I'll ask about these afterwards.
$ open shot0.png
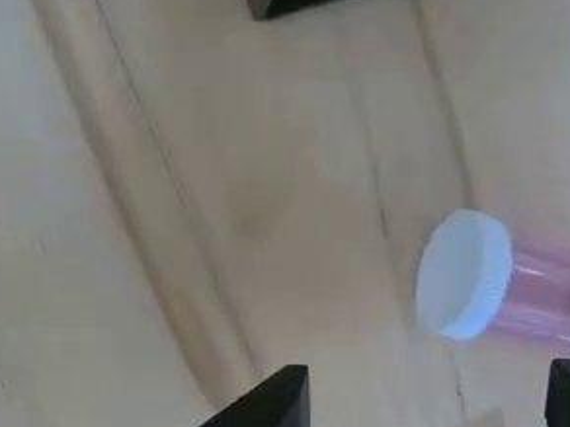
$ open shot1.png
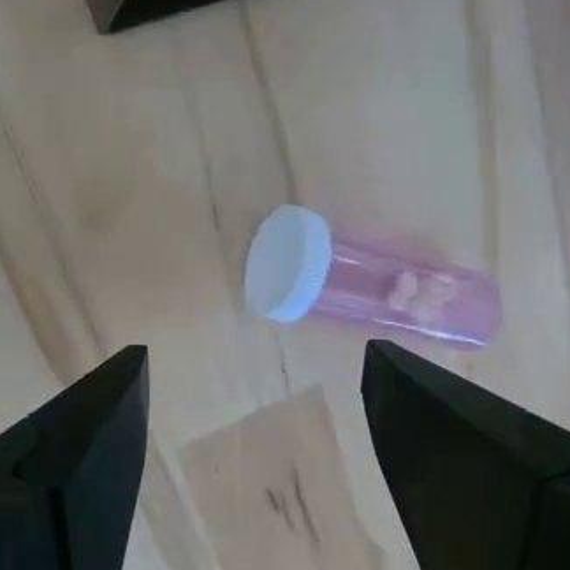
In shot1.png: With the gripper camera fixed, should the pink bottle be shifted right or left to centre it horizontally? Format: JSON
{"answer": "left"}
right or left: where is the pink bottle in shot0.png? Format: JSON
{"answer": "right"}
